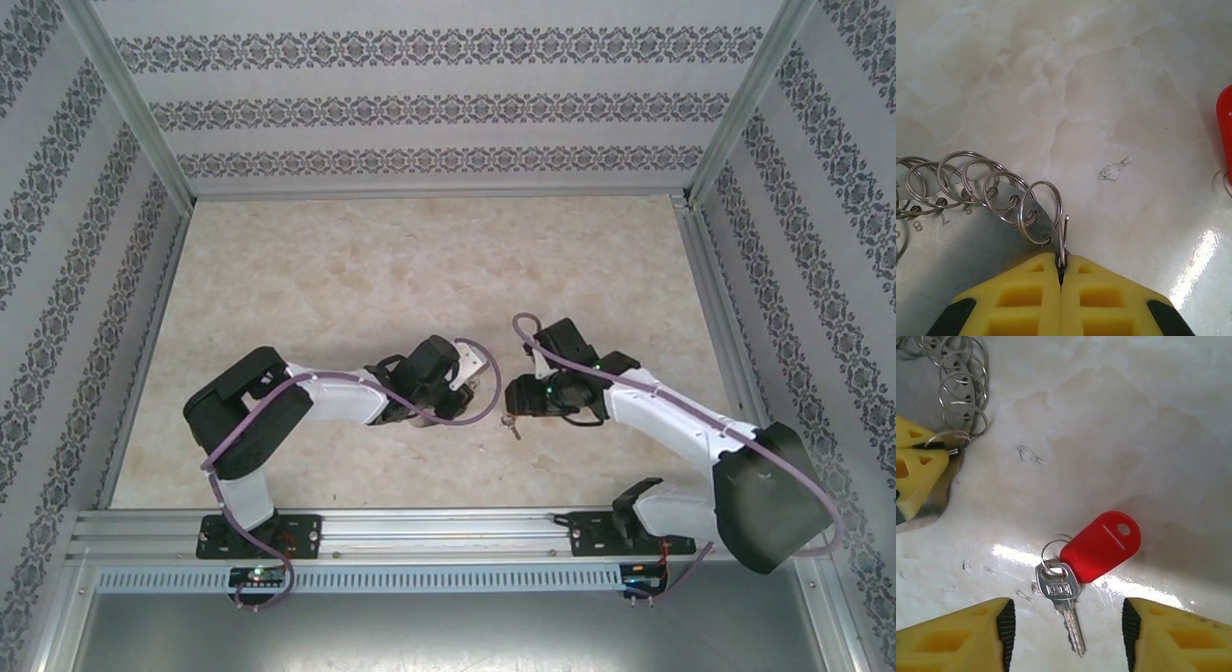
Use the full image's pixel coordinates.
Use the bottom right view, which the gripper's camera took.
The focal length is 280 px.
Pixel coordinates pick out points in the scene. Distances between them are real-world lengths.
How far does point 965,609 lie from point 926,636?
1.4 centimetres

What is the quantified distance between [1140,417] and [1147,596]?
0.082 metres

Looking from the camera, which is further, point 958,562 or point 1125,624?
point 958,562

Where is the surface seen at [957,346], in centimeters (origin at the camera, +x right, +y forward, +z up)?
(-5.6, 14.6, 8.3)

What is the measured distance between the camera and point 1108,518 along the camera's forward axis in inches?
4.65

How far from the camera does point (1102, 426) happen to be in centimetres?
12.5

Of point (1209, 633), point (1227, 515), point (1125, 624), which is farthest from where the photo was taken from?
point (1227, 515)

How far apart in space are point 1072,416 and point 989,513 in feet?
0.228

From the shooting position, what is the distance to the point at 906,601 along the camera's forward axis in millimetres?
187

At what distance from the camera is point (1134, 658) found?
0.078 meters

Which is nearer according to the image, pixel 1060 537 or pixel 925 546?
pixel 1060 537

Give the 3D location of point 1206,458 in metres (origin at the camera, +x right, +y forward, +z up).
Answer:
(0.059, 0.112, 0.019)

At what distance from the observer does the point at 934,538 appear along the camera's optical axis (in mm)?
171

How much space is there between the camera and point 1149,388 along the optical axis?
11.6 cm

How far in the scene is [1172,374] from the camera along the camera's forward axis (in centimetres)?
11.2

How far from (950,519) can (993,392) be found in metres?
0.077

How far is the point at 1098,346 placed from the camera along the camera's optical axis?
0.121 meters
